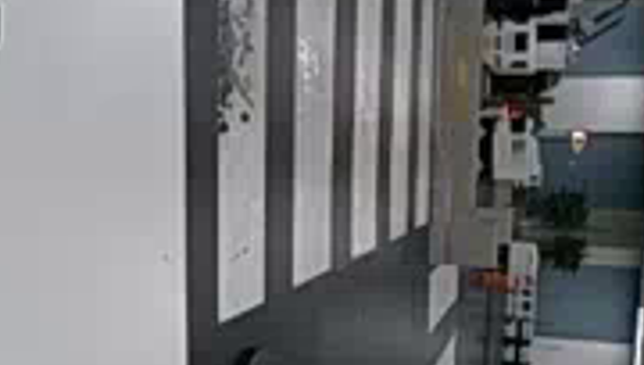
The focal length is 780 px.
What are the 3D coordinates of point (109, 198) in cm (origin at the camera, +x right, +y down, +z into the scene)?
(-14.5, 1.2, 52.5)

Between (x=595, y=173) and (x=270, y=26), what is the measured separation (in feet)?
32.69

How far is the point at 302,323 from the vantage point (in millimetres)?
3351

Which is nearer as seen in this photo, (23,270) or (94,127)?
(23,270)

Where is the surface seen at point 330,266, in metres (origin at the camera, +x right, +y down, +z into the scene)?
(0.038, 0.417, 3.776)

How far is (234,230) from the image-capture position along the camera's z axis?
262.8 cm

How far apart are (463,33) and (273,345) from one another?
498.3 cm

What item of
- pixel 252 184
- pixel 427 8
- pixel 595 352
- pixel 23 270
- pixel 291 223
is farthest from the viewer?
pixel 595 352

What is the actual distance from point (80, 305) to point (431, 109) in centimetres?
601.2

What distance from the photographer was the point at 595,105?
11.93 metres

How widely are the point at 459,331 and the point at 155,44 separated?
8.69 metres

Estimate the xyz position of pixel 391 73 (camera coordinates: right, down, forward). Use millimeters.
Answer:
(424, -663, 4936)

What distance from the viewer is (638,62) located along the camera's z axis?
38.727 feet

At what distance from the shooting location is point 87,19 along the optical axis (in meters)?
0.50

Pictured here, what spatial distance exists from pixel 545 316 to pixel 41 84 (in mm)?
12364

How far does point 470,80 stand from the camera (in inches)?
296.41

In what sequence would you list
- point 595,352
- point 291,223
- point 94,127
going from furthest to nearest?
1. point 595,352
2. point 291,223
3. point 94,127

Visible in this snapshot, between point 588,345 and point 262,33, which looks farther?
point 588,345

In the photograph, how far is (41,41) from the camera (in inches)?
18.01

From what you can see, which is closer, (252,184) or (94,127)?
(94,127)

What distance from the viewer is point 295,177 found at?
3.22 meters

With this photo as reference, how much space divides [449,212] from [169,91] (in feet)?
20.97

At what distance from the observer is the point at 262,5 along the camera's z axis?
111.26 inches
